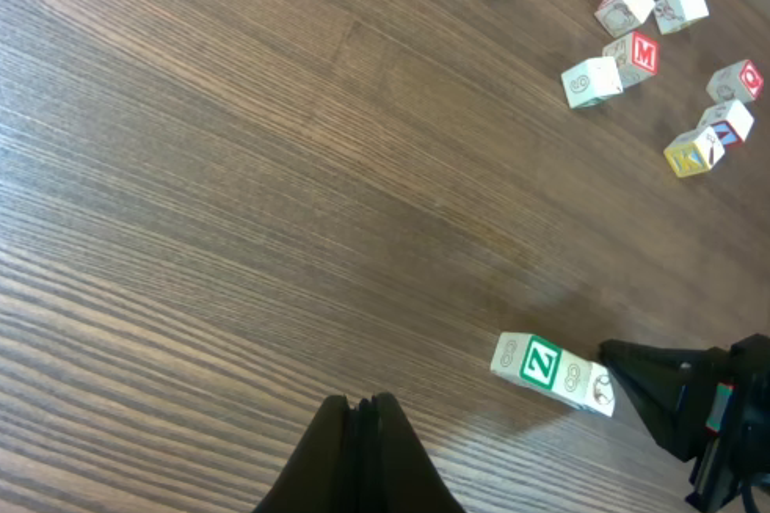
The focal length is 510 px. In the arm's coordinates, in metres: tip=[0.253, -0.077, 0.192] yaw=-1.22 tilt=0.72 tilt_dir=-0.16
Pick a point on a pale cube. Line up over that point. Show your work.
Pale cube: at (590, 79)
Spot straight below the gripper: (213, 355)
Error right in the image ≈ 0.264 m
Error up in the image ≈ 0.204 m
Image right, in the arm's axes = (cos(yaw), sin(yaw)) = (cos(-1.22), sin(-1.22)) = (0.344, -0.939)
Image up, in the arm's axes = (-sin(yaw), cos(yaw)) = (0.939, 0.344)
Move = error right × image right + error up × image up = 0.264 × (0.344, -0.939) + 0.204 × (0.939, 0.344) = (0.282, -0.178) m
Goal = tip + move = (0.253, -0.077) + (0.282, -0.178) = (0.535, -0.255) m
Distance to move = √(0.282² + (-0.178)²) = 0.333 m
Lined up already (within 0.02 m)? 0.333 ≥ 0.02, so no
